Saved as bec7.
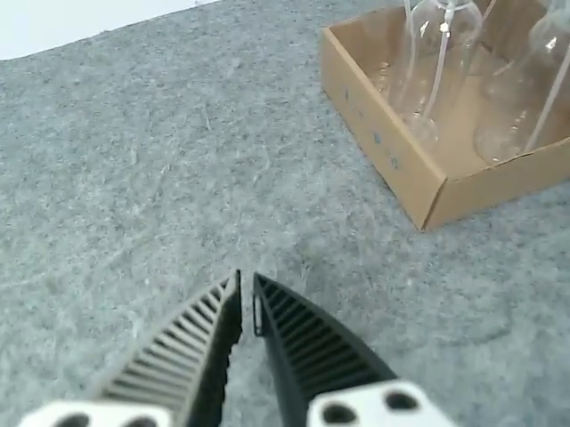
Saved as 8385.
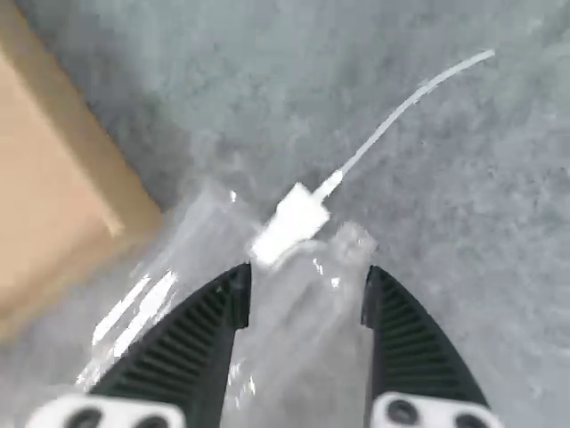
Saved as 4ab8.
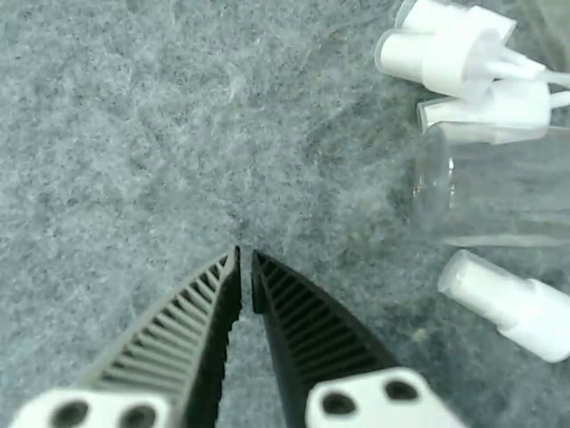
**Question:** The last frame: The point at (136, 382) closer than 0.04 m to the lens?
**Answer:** no

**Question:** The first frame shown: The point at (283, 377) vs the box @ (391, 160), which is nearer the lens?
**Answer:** The point at (283, 377) is closest.

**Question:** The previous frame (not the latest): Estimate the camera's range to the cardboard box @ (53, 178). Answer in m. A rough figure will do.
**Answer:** That's 0.21 m.

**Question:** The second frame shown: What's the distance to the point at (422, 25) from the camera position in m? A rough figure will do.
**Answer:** Around 0.20 m.

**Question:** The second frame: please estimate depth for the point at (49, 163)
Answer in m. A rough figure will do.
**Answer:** Maybe 0.21 m.

